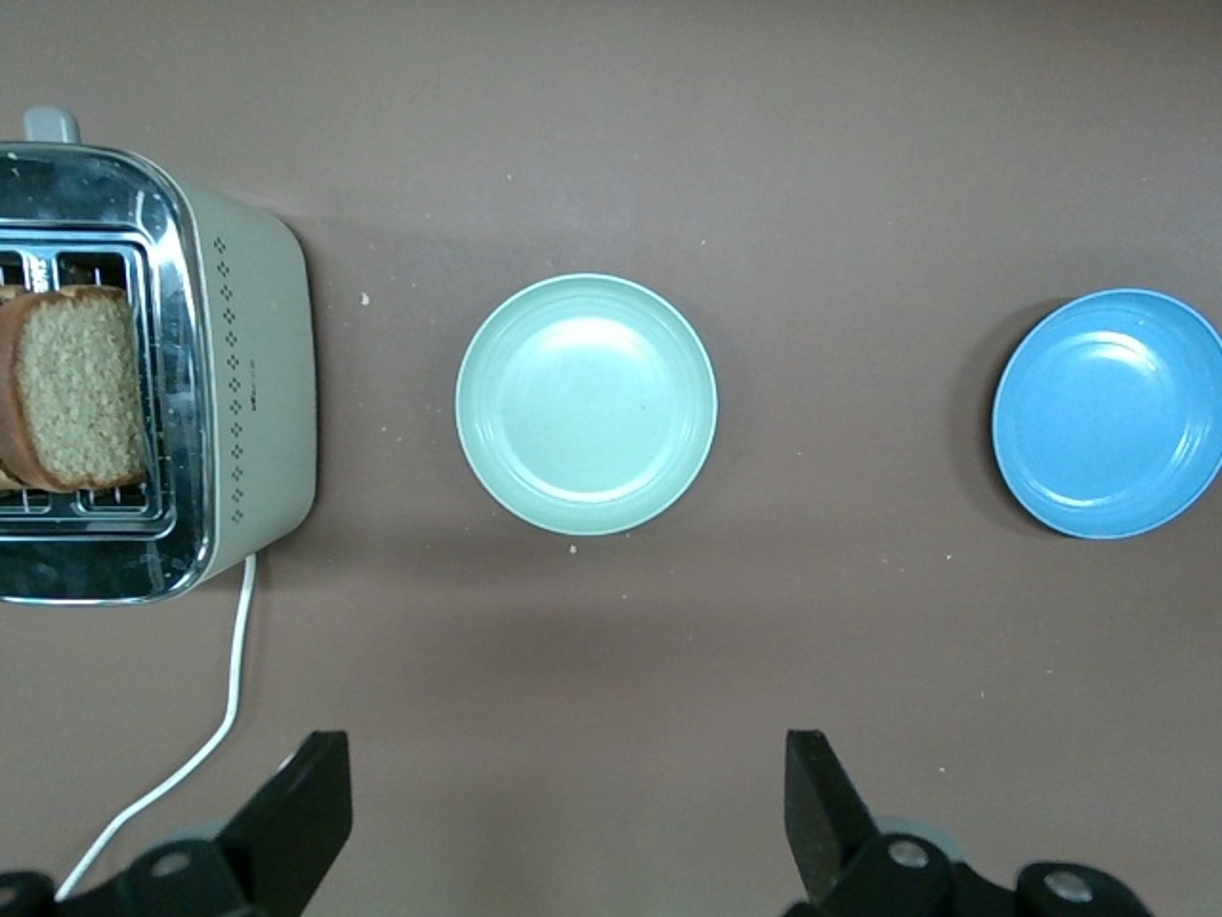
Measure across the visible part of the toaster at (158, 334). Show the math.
Physical span ≈ 23.6 cm
Edge pixels: (158, 167), (158, 598)
Apparent span = 598 - 167 = 431 px
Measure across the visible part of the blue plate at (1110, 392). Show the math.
Physical span ≈ 19.8 cm
Edge pixels: (1107, 291), (1107, 537)
Apparent span = 537 - 291 = 246 px
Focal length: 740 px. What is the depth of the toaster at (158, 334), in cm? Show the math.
Depth = focal length · physical span / apparent span = 740 · 23.6 / 431 = 40.5 cm
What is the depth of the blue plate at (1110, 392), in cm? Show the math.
Depth = focal length · physical span / apparent span = 740 · 19.8 / 246 = 59.6 cm
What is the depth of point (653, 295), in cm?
55.3
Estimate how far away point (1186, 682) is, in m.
0.643
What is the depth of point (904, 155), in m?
0.570
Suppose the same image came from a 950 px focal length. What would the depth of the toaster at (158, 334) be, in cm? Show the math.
Depth = focal length · physical span / apparent span = 950 · 23.6 / 431 = 52.0 cm
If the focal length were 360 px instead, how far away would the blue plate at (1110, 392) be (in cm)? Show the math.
Depth = focal length · physical span / apparent span = 360 · 19.8 / 246 = 29.0 cm
